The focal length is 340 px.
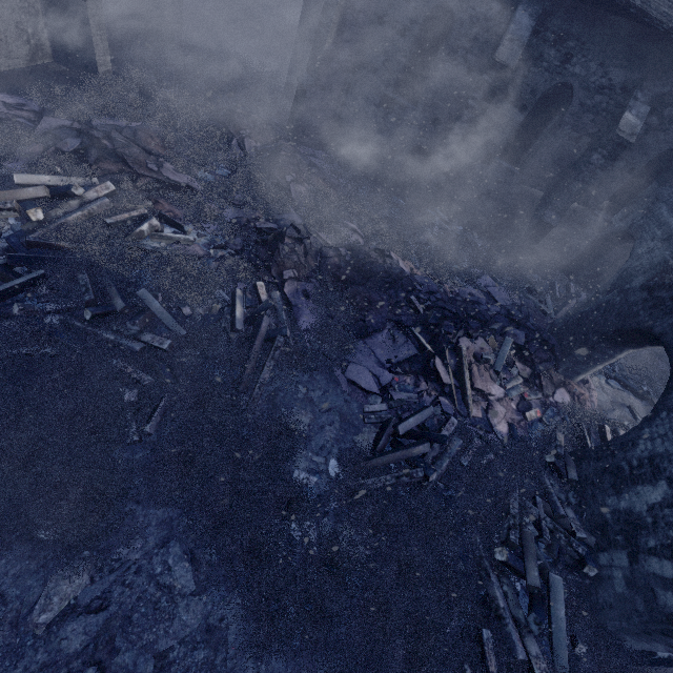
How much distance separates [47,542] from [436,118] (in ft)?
47.4

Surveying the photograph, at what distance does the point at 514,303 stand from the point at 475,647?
9204 millimetres

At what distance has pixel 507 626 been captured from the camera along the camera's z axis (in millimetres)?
5141

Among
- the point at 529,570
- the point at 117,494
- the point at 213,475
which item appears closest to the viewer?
the point at 117,494

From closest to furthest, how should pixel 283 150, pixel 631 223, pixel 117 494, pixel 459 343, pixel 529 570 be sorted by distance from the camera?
pixel 117 494
pixel 529 570
pixel 459 343
pixel 283 150
pixel 631 223

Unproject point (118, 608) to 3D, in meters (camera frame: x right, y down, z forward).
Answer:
(-2.67, 3.32, 4.11)

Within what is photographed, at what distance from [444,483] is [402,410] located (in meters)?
1.61

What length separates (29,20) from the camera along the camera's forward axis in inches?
372

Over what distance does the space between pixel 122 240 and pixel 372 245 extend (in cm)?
665

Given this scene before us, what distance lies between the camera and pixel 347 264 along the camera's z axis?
9086 millimetres

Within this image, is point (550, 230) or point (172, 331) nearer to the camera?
point (172, 331)

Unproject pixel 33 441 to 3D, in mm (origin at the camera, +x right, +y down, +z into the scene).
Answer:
(-4078, 1407, 4523)

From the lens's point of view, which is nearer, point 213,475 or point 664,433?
point 213,475

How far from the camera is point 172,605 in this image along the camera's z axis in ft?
14.2

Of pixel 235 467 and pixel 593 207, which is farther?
pixel 593 207

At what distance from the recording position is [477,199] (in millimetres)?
13258

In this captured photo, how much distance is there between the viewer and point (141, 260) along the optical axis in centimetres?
709

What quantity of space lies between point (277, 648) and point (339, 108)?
576 inches

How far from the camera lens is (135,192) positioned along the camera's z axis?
772 centimetres

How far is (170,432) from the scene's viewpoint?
5367mm

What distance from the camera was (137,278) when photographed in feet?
22.7

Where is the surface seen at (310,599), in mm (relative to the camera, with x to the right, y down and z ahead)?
(-365, 3734, 4770)

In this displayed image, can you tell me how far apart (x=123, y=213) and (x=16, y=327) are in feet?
10.7
